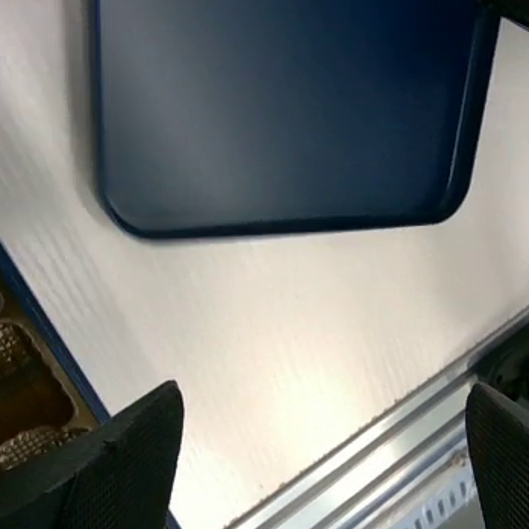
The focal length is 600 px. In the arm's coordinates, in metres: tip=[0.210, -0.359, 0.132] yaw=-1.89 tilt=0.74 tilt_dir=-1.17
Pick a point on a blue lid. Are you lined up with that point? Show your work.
Blue lid: at (279, 94)
Spot straight below the gripper: (154, 270)
Offset right in the image ≈ 0.060 m
Offset up in the image ≈ 0.065 m
Image right, in the arm's axes = (cos(yaw), sin(yaw)) = (cos(-1.89), sin(-1.89)) = (-0.314, -0.949)
Image up, in the arm's axes = (-sin(yaw), cos(yaw)) = (0.949, -0.314)
Move = offset right × image right + offset up × image up = 0.060 × (-0.314, -0.949) + 0.065 × (0.949, -0.314) = (0.043, -0.077) m
Target = tip + move = (0.210, -0.359) + (0.043, -0.077) = (0.253, -0.436) m
Distance to move = √(0.043² + (-0.077)²) = 0.088 m
Lined up (within 0.02 m)? 0.088 ≥ 0.02, so no
